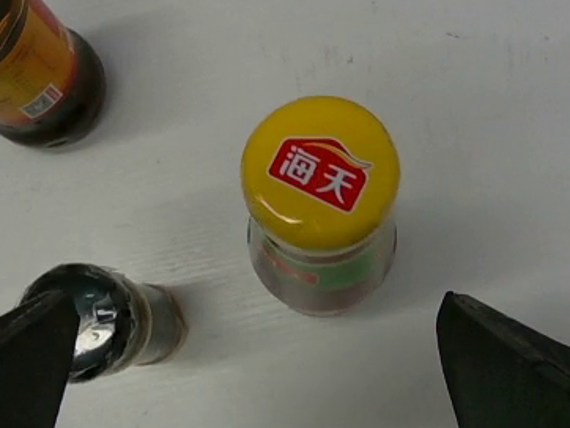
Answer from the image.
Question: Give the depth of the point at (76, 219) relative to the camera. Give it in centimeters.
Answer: about 32.0 centimeters

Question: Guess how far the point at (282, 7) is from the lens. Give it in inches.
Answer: about 13.2 inches

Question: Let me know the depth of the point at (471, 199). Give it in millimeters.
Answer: about 311 millimeters

